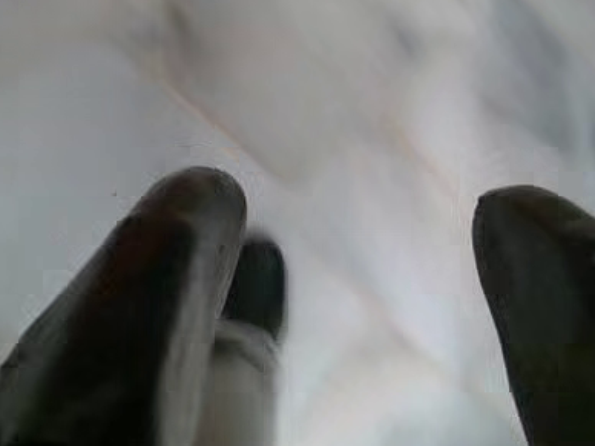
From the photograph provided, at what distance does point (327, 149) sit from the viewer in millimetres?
664

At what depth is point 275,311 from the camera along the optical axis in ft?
2.089

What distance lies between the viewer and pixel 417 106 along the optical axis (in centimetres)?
67.2

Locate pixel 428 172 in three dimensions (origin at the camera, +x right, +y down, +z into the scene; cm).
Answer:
(14.5, -5.6, 67.7)

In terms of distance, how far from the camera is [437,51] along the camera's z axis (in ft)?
2.209

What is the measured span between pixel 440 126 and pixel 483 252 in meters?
0.593

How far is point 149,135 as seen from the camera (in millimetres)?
645

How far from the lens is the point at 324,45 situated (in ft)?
2.156

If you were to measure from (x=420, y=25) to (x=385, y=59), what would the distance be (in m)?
0.057

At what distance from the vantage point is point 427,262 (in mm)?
682

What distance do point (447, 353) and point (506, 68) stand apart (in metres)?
0.327

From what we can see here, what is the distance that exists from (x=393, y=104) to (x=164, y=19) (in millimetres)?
262

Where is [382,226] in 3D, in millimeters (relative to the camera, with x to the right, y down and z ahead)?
(93, 2, 675)

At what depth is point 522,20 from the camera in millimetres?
692

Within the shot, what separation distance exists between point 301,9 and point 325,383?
402 millimetres

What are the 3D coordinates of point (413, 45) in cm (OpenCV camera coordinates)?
(12.9, -19.8, 66.9)

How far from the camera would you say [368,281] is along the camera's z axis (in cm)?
67.6

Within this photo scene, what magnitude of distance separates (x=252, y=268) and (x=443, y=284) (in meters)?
0.213
